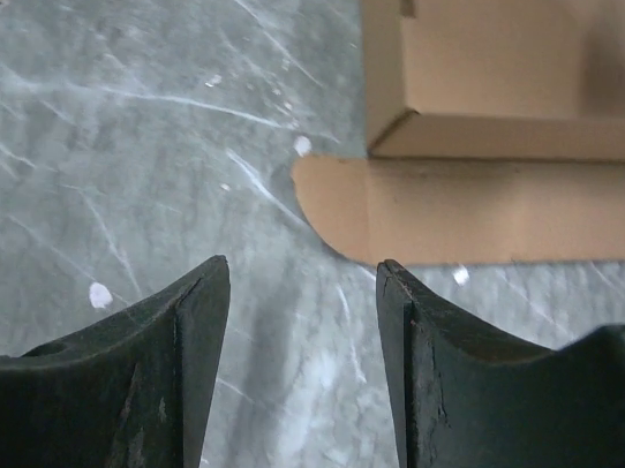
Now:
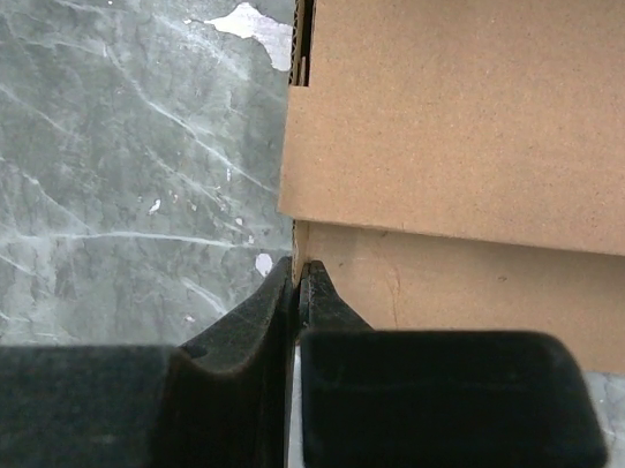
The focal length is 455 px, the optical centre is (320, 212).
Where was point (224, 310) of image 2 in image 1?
[260, 183]
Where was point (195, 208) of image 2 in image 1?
[251, 87]
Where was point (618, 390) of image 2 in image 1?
[558, 285]
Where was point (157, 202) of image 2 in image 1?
[217, 76]
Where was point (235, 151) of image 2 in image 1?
[295, 47]
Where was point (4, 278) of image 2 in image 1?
[40, 123]
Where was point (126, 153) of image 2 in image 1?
[197, 29]
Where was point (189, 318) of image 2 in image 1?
[225, 187]
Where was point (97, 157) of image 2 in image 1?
[169, 27]
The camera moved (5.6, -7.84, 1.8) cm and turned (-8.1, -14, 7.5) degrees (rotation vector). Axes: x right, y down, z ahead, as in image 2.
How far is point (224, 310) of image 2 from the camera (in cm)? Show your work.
Match in image 1: (260, 183)
Lens distortion: small
Without the rotation = (260, 183) rotated by (8.1, 14, -7.5) degrees = (364, 118)
Shift in y = 118 - 310 = -192 px
Pixels from centre = 118 - 212 = -94 px
Depth = (focal length * move down - pixels from centre * move ahead) / shift = (455 * (-7.84) - (-94) * 1.8) / (-192) = (-3567.2 - (-169.2)) / (-192) = -3398 / (-192) = 17.7 cm
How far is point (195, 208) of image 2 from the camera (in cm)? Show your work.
Match in image 1: (251, 87)
Lens distortion: small
Without the rotation = (251, 87) rotated by (8.1, 14, -7.5) degrees = (341, 20)
Shift in y = 20 - 208 = -188 px
Pixels from centre = 20 - 212 = -192 px
Depth = (focal length * move down - pixels from centre * move ahead) / shift = (455 * (-7.84) - (-192) * 1.8) / (-188) = (-3567.2 - (-345.6)) / (-188) = -3221.6 / (-188) = 17.1 cm
